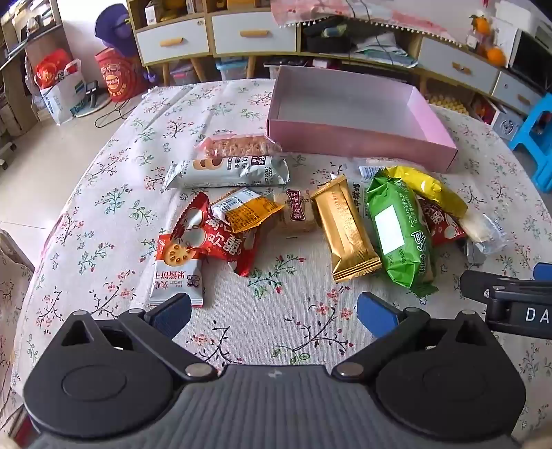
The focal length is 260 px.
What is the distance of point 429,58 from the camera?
77.6cm

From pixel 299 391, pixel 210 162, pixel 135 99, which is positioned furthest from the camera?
pixel 135 99

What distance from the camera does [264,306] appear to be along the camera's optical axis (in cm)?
20.1

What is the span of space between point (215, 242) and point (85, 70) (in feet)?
5.83

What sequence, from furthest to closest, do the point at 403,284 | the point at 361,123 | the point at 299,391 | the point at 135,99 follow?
the point at 135,99 > the point at 361,123 > the point at 403,284 > the point at 299,391

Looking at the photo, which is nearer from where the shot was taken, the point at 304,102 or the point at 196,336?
the point at 196,336

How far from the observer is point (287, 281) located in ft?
0.70

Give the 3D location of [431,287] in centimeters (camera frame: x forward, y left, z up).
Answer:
(18.8, -13.5, -4.5)

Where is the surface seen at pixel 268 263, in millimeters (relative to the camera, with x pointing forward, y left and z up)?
(223, 4, -25)

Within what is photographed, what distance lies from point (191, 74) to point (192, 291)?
48.91 inches

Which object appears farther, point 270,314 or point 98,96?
point 98,96

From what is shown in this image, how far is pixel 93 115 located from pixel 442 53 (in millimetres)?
1848

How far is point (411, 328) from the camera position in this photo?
0.08m

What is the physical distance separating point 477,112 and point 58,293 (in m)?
1.83

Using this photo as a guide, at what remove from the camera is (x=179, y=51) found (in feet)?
2.98

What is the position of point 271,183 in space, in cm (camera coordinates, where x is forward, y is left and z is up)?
(25.9, 0.2, 5.2)

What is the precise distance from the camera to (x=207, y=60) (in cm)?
99.6

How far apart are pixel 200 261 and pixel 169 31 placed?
3.860ft

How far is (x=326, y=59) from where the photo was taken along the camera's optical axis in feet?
3.04

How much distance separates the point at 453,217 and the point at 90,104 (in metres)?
1.80

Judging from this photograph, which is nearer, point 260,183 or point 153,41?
point 260,183

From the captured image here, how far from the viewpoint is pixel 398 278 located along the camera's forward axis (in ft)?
0.59

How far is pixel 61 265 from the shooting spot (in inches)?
8.79
